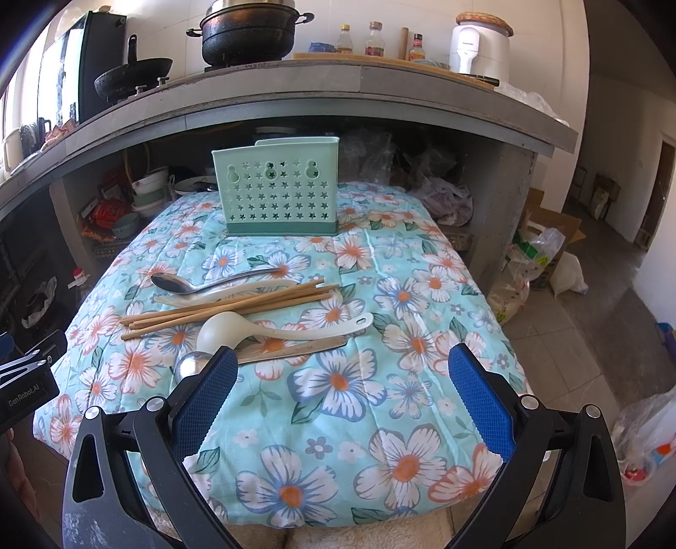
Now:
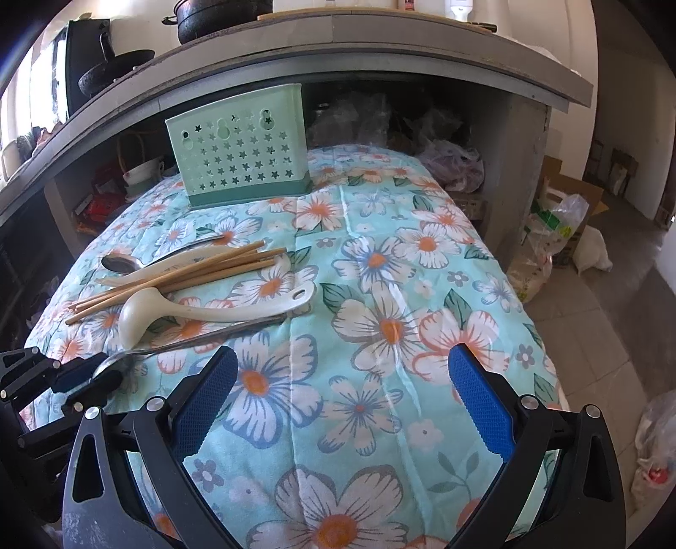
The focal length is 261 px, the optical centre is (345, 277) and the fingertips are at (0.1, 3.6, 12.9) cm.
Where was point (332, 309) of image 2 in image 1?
[379, 331]
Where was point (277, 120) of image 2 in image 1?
[321, 172]
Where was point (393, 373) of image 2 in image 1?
[423, 371]
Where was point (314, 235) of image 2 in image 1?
[354, 273]
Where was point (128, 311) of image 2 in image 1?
[212, 331]
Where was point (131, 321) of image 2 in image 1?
[219, 339]
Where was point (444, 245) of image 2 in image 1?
[447, 284]
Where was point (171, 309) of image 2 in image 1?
[257, 331]
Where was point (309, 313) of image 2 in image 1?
[366, 334]
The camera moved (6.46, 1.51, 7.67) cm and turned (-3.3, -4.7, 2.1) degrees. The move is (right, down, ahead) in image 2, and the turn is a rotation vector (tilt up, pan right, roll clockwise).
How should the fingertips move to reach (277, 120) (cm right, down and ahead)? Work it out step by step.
Same point in image 1: (321, 172)
Lens distortion: too large to triangulate
Estimated depth ≈ 24.5 cm
Right of the camera ≈ -7.6 cm
Down from the camera ≈ -17.5 cm
From the fingertips = (right, down, depth) - fingertips = (-7.6, -17.5, 24.5) - (0.1, 3.6, 12.9) = (-7.7, -21.1, 11.6) cm
Between the fingers? no
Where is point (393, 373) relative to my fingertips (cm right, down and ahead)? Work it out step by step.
Same point in image 1: (423, 371)
Lens distortion: too large to triangulate
Estimated depth ≈ 13.9 cm
Right of the camera ≈ 2.7 cm
Down from the camera ≈ 5.4 cm
From the fingertips = (right, down, depth) - fingertips = (2.7, 5.4, 13.9) - (0.1, 3.6, 12.9) = (2.6, 1.8, 1.0) cm
Between the fingers? no
